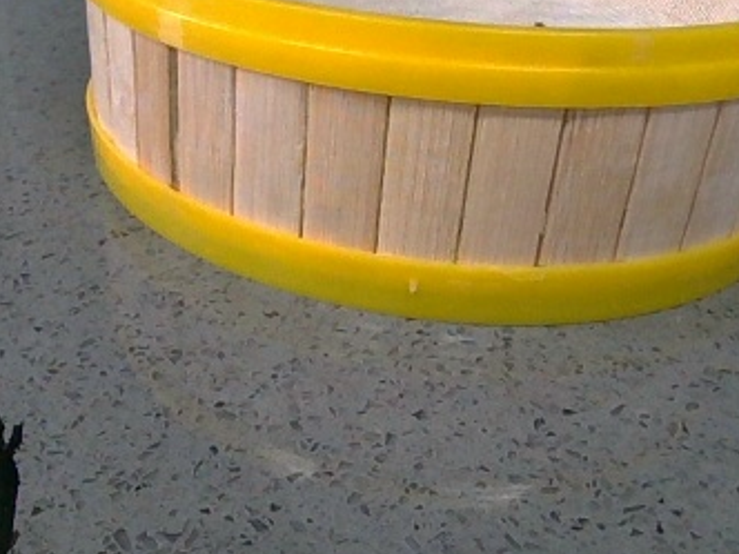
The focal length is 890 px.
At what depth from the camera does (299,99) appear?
0.183 meters

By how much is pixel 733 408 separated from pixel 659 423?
0.018 metres

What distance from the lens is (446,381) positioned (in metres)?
0.186

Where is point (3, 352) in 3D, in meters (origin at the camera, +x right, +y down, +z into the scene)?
(-0.076, 0.016, 0.179)

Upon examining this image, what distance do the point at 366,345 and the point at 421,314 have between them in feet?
0.053

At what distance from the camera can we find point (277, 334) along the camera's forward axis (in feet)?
0.636

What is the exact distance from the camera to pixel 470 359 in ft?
0.633

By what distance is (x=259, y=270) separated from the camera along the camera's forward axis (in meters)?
0.208

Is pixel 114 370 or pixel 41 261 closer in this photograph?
pixel 114 370

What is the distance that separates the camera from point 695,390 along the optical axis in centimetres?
19.1

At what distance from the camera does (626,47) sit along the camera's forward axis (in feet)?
0.576

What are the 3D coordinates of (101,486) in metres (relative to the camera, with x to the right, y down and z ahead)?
(-0.047, 0.036, 0.151)

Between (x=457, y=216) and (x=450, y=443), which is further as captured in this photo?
(x=457, y=216)

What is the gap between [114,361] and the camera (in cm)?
18.1

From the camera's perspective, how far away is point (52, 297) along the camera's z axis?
19.8 cm

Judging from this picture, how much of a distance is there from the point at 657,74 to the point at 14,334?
14.2 cm

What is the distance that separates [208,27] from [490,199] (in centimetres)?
6.9

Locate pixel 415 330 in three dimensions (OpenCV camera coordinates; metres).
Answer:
(0.010, 0.012, 0.200)

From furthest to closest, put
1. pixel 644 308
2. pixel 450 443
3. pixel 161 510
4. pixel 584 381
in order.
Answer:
pixel 644 308 → pixel 584 381 → pixel 450 443 → pixel 161 510

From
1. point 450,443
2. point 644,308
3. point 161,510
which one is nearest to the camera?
point 161,510

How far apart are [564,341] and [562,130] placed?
0.159ft

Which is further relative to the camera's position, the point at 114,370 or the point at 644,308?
the point at 644,308

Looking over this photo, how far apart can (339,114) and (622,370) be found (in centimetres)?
8.1
